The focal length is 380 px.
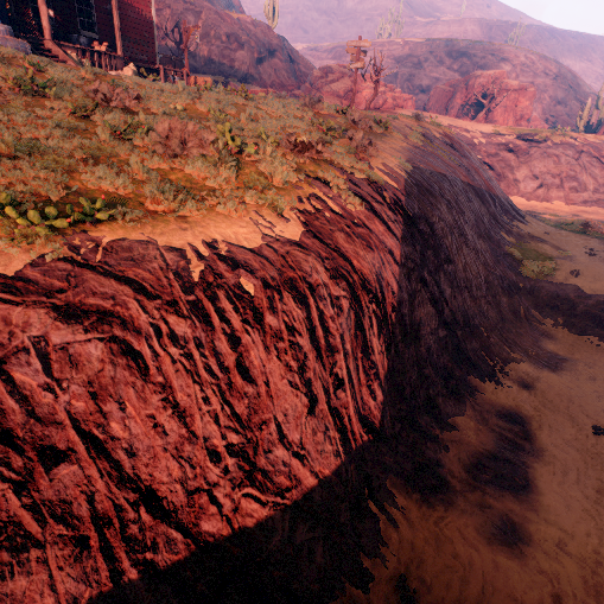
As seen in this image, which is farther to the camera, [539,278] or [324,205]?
[539,278]

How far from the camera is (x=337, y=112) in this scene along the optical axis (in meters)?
16.4

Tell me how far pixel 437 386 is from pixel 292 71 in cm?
4027

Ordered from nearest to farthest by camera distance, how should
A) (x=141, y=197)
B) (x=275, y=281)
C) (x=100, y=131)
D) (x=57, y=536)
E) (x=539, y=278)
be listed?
(x=57, y=536) < (x=275, y=281) < (x=141, y=197) < (x=100, y=131) < (x=539, y=278)

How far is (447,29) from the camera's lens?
3024 inches

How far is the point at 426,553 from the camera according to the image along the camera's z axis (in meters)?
6.24

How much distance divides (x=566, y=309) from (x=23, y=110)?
18067 millimetres

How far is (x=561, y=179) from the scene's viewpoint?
3093 centimetres

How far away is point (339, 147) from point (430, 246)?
4085 mm

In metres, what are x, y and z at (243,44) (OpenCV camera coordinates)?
(-5.31, -23.42, 35.90)

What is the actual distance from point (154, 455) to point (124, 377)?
1.03 m

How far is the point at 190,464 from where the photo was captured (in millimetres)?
4877

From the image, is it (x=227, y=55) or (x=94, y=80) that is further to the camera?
(x=227, y=55)

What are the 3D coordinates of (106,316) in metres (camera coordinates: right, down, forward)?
(-2.42, 0.19, 4.72)

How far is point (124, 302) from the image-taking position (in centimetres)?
487

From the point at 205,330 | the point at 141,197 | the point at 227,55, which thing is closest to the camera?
the point at 205,330

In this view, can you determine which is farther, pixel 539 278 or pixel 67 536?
pixel 539 278

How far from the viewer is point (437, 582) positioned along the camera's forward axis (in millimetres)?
5844

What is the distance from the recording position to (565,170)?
102 ft

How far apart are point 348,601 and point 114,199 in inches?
281

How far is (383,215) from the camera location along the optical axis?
9741mm

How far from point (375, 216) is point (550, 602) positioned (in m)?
8.01

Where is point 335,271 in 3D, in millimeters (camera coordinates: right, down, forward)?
(624, -563, 7161)
